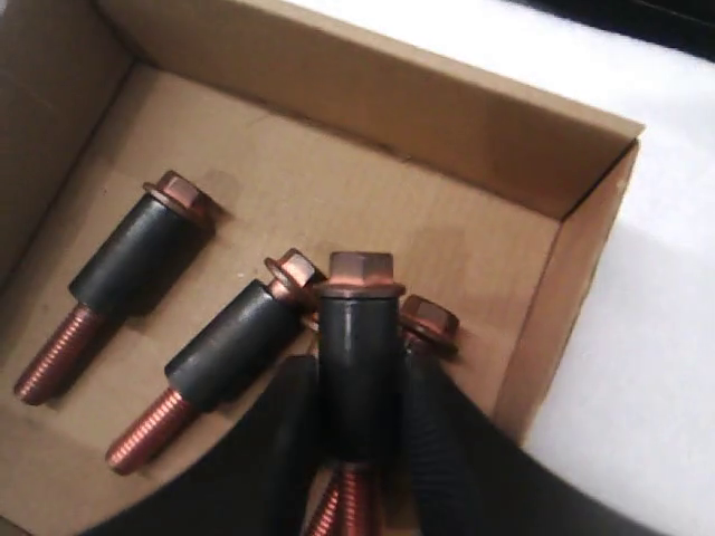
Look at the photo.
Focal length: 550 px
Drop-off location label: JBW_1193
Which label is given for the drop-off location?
JBW_1193
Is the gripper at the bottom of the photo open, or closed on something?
Closed on something
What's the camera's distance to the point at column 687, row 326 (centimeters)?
16.5
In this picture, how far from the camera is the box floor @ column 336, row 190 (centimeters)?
18.6
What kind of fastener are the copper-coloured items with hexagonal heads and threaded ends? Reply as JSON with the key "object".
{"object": "bolt"}
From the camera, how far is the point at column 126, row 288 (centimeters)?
16.9
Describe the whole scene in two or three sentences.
Several copper-coloured bolts with black sleeves are in an open cardboard box. Dark, blurry gripper fingers at the bottom of the view hold one of them upright in the image. A white surface is visible outside the box on the right.
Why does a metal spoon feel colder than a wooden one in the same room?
Metal conducts heat away from your hand faster than wood does.
